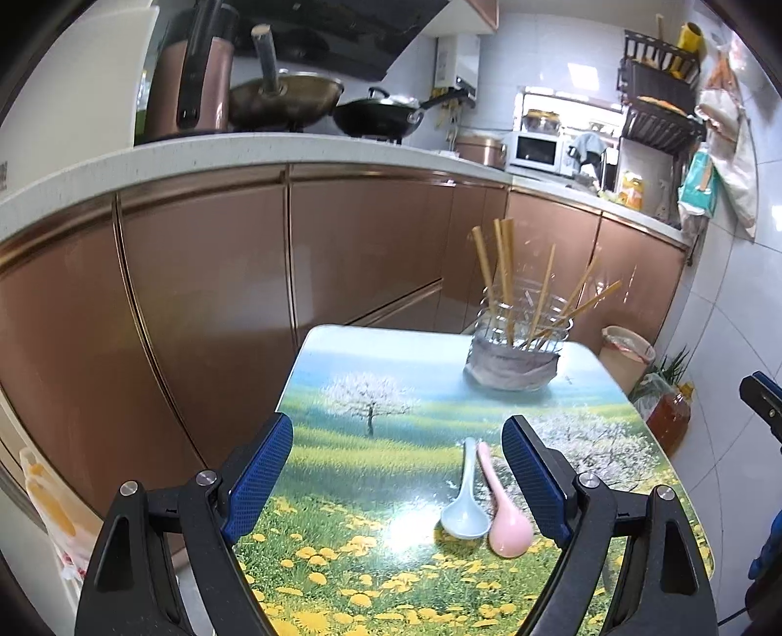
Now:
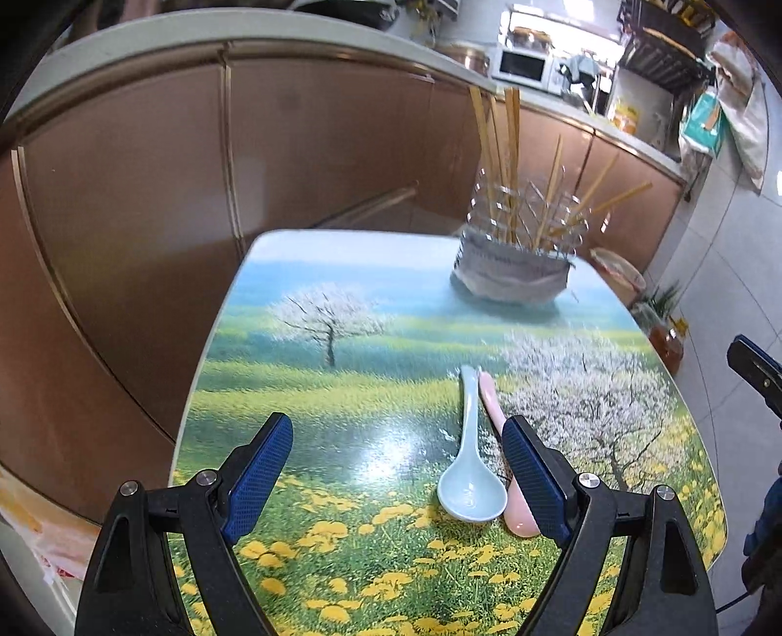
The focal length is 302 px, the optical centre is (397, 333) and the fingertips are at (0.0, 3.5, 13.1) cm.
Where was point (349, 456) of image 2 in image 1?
[381, 494]
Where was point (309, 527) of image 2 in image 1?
[349, 539]
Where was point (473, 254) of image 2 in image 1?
[480, 353]
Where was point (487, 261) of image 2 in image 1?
[490, 359]
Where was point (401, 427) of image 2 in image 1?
[419, 477]
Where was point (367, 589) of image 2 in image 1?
[386, 583]
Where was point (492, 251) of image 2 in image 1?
[494, 351]
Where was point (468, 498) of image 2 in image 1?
[462, 524]
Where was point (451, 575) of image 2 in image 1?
[448, 578]
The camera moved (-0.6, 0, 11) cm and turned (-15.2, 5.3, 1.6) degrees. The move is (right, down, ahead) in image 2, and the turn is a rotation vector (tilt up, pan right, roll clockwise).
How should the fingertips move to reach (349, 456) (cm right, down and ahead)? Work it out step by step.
Match in image 1: (381, 494)
Lens distortion: too large to triangulate
Depth by eye ~ 20.8 cm
Right of the camera ~ -3.6 cm
Down from the camera ~ 9.1 cm
From the fingertips = (right, down, depth) - fingertips = (-3.6, 9.1, 20.8) - (0.0, 3.5, 13.1) = (-3.6, 5.6, 7.7) cm
Between the fingers? no
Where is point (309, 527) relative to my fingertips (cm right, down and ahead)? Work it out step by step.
Match in image 1: (349, 539)
Lens distortion: too large to triangulate
Depth by eye ~ 16.6 cm
Right of the camera ~ -5.9 cm
Down from the camera ~ 13.0 cm
From the fingertips = (right, down, depth) - fingertips = (-5.9, 13.0, 16.6) - (0.0, 3.5, 13.1) = (-5.9, 9.5, 3.5) cm
Between the fingers? no
